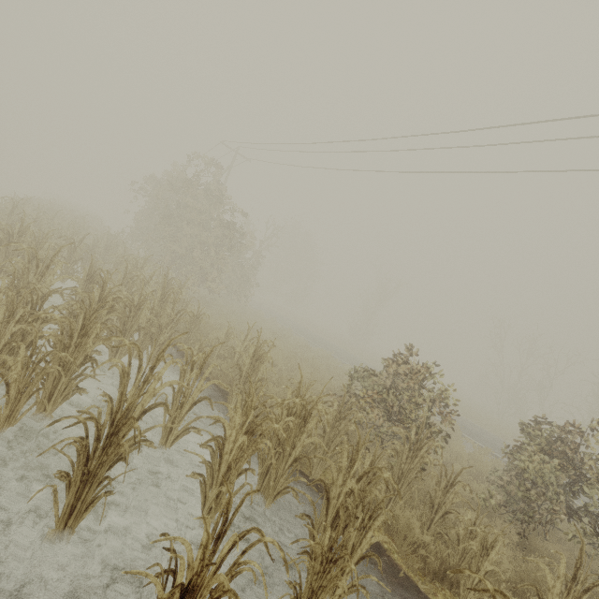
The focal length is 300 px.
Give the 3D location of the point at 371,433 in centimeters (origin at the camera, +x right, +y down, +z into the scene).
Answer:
(189, 354, 789)

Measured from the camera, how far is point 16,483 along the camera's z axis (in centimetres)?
318

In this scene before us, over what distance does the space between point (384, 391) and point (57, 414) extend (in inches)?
237

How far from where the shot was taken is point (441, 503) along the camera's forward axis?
4.92m

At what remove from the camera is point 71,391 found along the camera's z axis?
12.6 ft

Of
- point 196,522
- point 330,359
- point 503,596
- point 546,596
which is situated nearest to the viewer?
point 503,596

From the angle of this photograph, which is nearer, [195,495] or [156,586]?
[156,586]

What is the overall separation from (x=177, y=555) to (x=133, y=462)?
2934 millimetres

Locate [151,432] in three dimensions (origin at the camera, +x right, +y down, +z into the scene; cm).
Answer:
(-243, 218, 490)

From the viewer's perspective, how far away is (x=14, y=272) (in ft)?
16.0

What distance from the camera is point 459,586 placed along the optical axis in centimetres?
426

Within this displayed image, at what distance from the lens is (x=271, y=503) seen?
4.29 metres

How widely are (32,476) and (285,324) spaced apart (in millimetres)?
23631

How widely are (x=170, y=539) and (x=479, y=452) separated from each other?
492 inches

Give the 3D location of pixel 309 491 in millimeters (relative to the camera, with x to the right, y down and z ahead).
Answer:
(168, 3279, 5105)

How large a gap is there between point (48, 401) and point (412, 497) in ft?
20.8

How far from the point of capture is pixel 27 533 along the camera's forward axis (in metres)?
2.78

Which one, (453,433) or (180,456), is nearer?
(180,456)

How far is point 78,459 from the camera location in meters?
2.68

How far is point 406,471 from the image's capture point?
514cm

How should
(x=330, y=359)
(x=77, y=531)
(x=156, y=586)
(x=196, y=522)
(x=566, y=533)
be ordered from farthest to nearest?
(x=330, y=359) → (x=566, y=533) → (x=196, y=522) → (x=77, y=531) → (x=156, y=586)

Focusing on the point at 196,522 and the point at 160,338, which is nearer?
the point at 196,522

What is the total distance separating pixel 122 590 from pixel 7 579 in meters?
0.88
